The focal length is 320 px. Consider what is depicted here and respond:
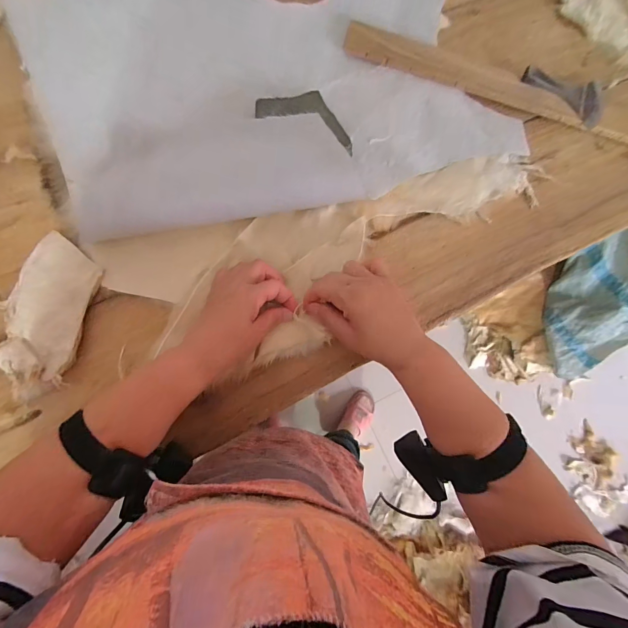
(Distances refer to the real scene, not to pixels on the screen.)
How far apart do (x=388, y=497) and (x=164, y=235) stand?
44.84 inches

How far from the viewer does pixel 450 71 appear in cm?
44.2

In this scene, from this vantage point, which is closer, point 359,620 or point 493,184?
point 359,620

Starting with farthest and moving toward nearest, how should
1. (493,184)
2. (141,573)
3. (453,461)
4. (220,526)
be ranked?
(493,184) > (453,461) > (220,526) > (141,573)

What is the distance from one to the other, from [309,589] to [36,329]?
37.2cm

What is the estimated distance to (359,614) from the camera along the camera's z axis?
0.160 m

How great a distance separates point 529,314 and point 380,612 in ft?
4.020

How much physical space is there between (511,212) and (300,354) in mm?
351

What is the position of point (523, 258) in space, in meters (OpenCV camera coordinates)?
(0.286, -0.076, 0.432)

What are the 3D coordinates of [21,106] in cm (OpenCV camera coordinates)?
(-38.1, -27.0, 41.3)

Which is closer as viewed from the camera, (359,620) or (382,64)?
(359,620)

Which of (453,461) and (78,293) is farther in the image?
(78,293)

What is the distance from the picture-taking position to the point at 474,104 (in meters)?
0.456

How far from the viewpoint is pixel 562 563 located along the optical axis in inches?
9.39

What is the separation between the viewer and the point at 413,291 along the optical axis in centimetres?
41.2

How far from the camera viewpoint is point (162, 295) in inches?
14.74

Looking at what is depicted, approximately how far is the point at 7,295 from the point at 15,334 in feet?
0.167

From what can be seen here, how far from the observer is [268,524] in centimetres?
20.9

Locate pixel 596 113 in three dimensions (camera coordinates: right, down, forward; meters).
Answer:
(0.412, -0.293, 0.463)

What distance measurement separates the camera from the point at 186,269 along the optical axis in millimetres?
375

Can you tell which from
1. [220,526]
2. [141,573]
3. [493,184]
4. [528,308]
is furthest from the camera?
[528,308]

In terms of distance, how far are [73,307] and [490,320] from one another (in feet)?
4.196

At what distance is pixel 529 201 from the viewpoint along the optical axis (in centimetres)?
44.3
